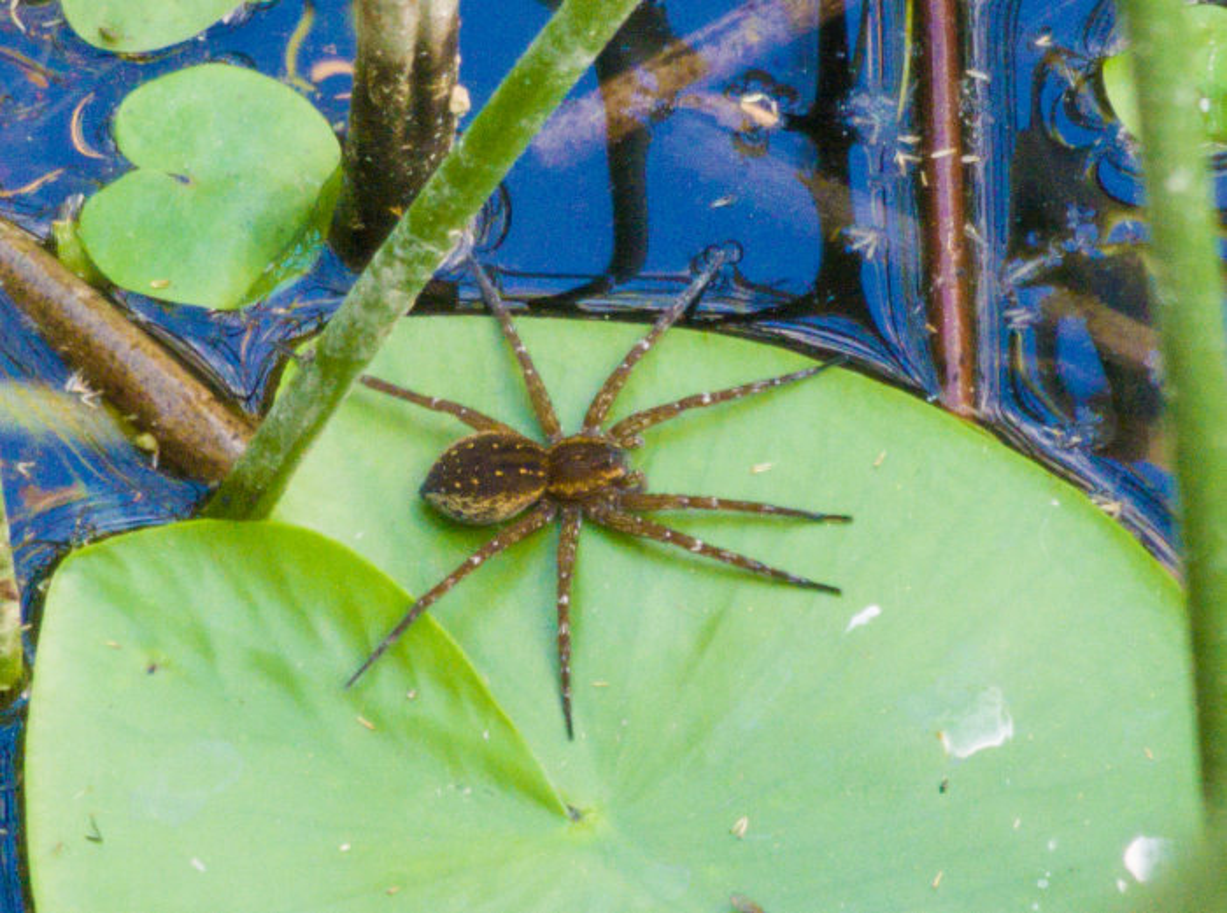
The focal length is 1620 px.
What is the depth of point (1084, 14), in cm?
18.0
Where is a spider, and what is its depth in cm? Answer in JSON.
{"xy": [574, 475], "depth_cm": 14.6}
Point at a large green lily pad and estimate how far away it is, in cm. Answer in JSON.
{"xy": [675, 677], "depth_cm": 13.3}
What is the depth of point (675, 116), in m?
0.176
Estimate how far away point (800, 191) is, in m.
0.175
